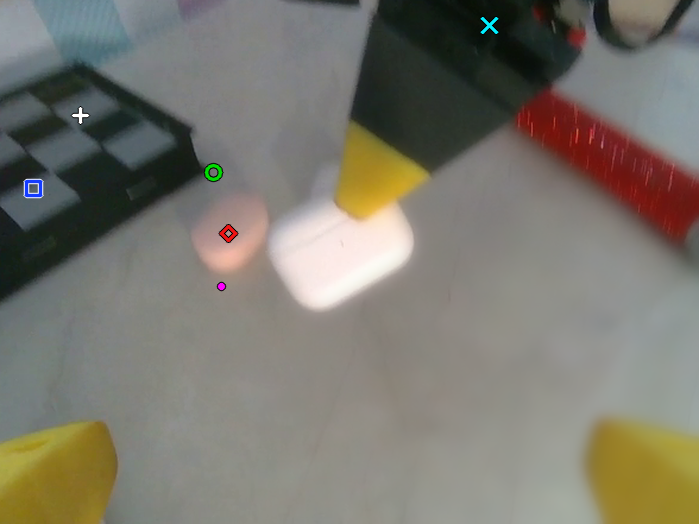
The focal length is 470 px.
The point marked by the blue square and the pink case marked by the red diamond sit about 143 millimeters from each other.
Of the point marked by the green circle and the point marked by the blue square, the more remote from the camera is the point marked by the green circle.
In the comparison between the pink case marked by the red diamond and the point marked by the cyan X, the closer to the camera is the point marked by the cyan X.
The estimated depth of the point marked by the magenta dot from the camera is 310 millimeters.
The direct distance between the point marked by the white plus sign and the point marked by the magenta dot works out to 202 millimeters.
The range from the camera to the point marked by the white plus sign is 377 millimeters.
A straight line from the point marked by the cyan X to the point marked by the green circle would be 283 millimeters long.
